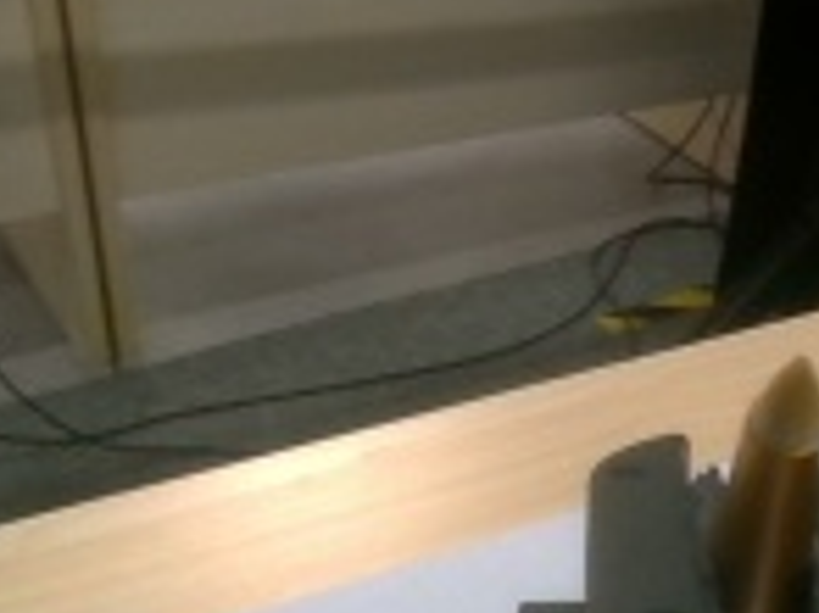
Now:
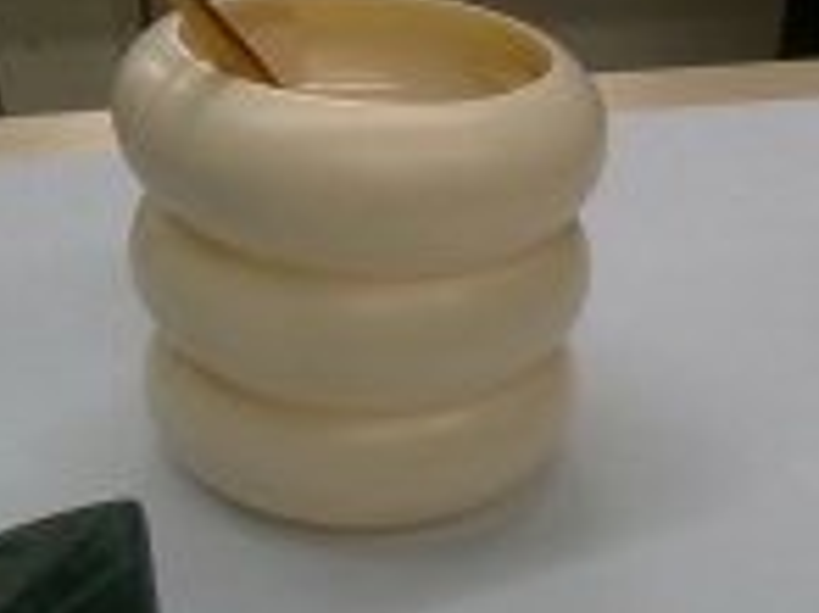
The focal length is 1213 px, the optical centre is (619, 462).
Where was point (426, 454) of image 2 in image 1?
out of view
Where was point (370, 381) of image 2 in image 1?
out of view
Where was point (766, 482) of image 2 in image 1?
out of view
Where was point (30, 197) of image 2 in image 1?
out of view
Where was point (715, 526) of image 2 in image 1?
out of view
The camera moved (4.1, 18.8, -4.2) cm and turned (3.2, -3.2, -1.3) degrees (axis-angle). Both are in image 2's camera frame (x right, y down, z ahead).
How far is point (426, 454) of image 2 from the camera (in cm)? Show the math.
In image 1: out of view, so can't triangulate
Depth ≈ 26.2 cm
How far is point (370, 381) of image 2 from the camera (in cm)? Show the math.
In image 1: out of view, so can't triangulate
Depth ≈ 24.6 cm
